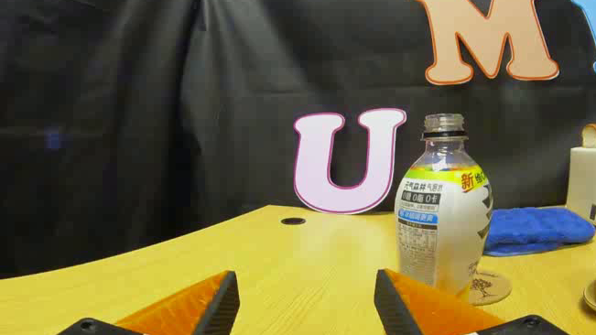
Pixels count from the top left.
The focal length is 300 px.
(1) Camera distance of the spot at pixel <116, 69> (centimeters)?
Solution: Its depth is about 74.3 cm.
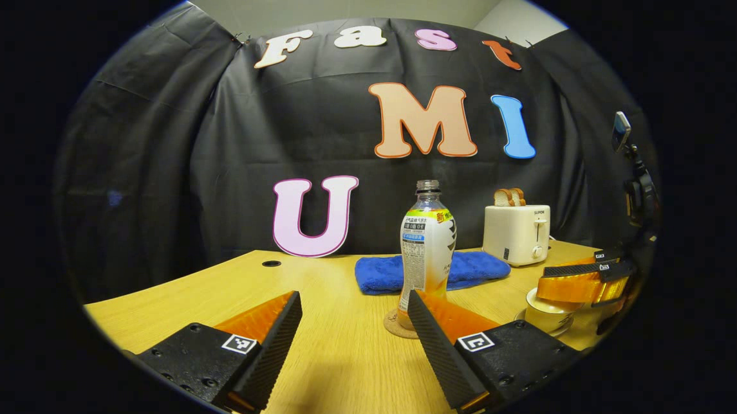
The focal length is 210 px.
(2) Camera distance of the spot at pixel <311, 275> (centimeters)?
Solution: Its depth is about 51.5 cm.
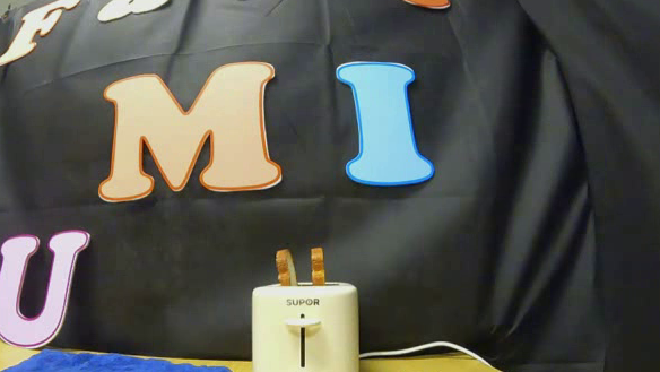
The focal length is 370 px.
(3) Camera distance of the spot at pixel <382, 101> (centimeters)?
Solution: Its depth is about 76.0 cm.
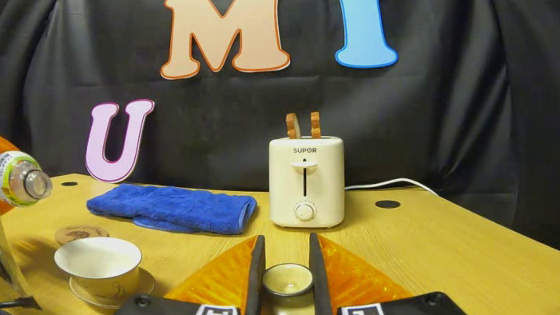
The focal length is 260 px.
(4) Camera distance of the spot at pixel <184, 54> (centimeters)?
Solution: Its depth is about 67.5 cm.
